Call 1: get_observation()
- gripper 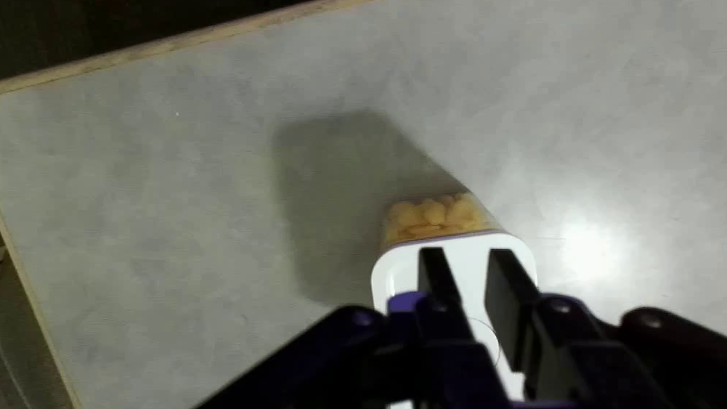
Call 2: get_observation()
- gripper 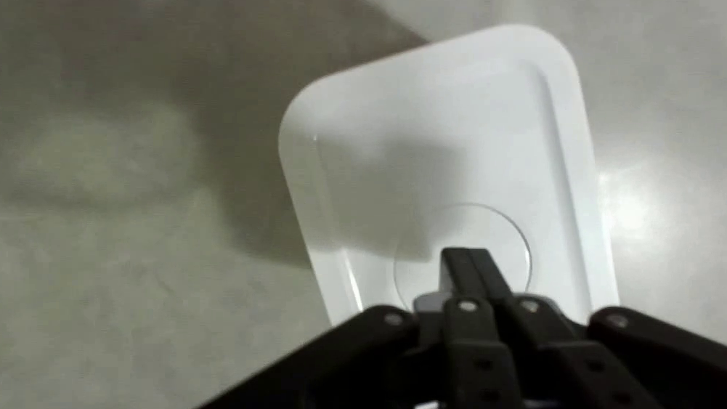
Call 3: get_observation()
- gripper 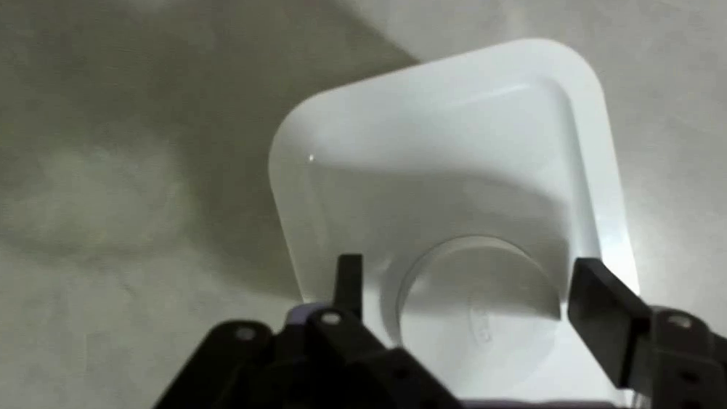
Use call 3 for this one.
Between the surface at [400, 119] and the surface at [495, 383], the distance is 4 in.
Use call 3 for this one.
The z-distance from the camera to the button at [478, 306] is 7 in.
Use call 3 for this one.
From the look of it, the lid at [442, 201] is 7 in from the camera.
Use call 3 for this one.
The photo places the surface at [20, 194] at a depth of 13 in.
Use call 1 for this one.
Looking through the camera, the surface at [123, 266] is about 21 in away.
